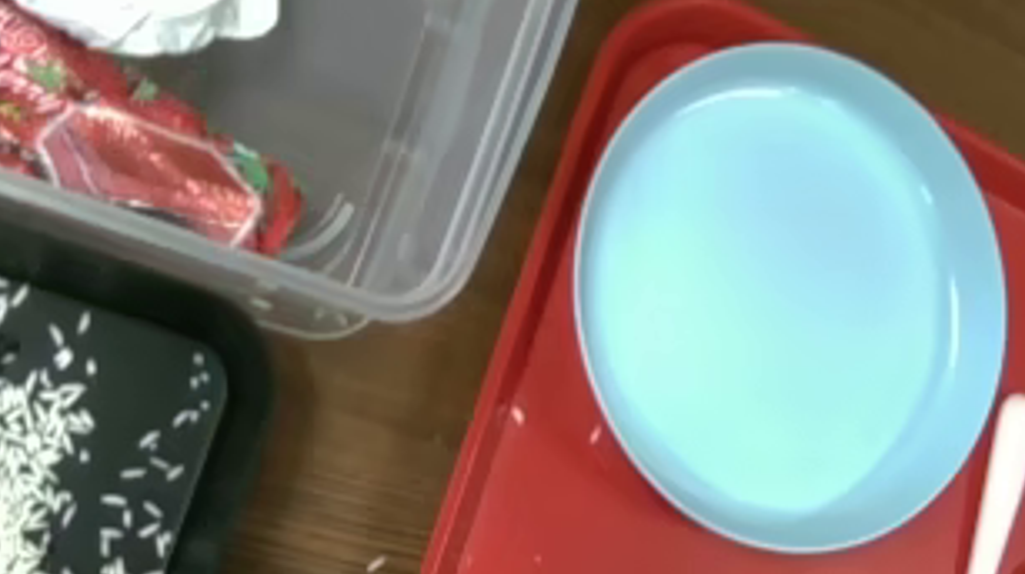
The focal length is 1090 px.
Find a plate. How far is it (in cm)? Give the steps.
Position in the image: (786, 238)
Endpoints: (789, 45), (789, 548)
Apparent size = 548 - 45 = 503 px
Actual size ≈ 18.4 cm
Depth = focal length × actual size / apparent size = 1090 × 18.4 / 503 = 39.9 cm
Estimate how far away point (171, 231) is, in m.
0.276
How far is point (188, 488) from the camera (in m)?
0.320
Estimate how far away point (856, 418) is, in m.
0.416
